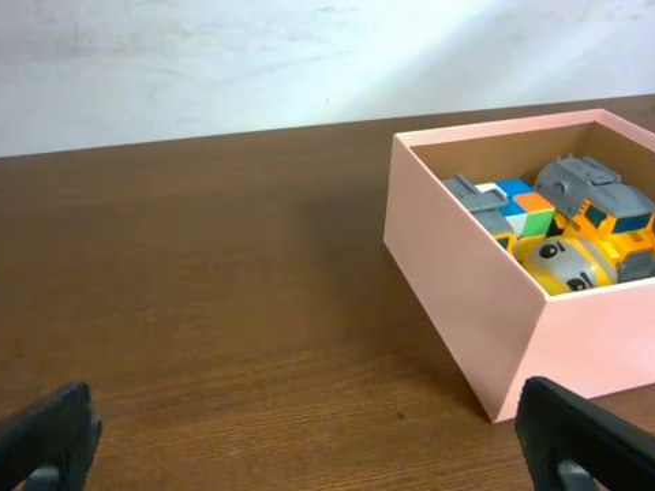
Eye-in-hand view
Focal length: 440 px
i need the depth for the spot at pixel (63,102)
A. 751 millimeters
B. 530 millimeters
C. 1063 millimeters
B
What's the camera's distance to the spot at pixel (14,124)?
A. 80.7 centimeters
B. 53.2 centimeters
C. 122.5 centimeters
B
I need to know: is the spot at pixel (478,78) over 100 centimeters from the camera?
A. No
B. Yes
A
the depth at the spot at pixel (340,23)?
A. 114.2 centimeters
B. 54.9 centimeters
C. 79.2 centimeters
B
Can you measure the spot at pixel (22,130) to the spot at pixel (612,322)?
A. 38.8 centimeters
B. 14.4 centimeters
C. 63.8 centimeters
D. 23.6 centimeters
C
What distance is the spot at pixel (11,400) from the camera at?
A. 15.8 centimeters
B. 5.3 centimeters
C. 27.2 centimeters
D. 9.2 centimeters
C
